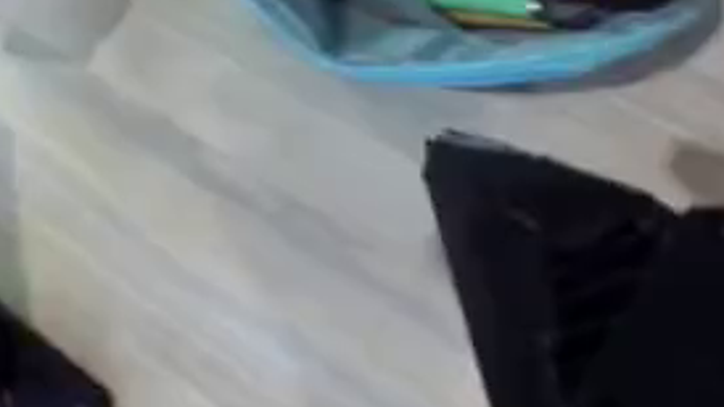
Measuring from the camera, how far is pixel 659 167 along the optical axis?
1.413ft

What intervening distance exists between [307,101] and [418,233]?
3.32 inches

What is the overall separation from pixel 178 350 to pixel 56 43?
0.188 m

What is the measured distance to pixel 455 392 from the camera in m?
0.468

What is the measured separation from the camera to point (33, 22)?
0.541m

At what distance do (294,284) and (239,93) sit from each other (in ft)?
0.331

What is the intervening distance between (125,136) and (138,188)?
0.100ft

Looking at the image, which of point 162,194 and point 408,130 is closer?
point 408,130

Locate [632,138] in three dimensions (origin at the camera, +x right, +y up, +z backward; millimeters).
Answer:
(112, 29, -433)

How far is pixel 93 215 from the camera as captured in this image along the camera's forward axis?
53.4cm

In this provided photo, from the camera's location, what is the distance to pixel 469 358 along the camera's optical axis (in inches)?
18.29

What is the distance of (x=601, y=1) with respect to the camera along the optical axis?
1.315 ft

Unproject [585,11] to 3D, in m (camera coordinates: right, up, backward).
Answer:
(0.087, 0.077, -0.398)

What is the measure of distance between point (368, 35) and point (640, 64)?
4.53 inches

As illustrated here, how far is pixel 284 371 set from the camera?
19.61 inches

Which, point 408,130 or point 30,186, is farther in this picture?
point 30,186

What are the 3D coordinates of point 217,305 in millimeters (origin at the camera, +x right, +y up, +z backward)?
(-76, -53, -509)

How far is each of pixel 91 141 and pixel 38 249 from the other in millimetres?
74

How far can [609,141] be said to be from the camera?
43.7 cm

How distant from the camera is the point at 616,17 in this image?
0.388 m
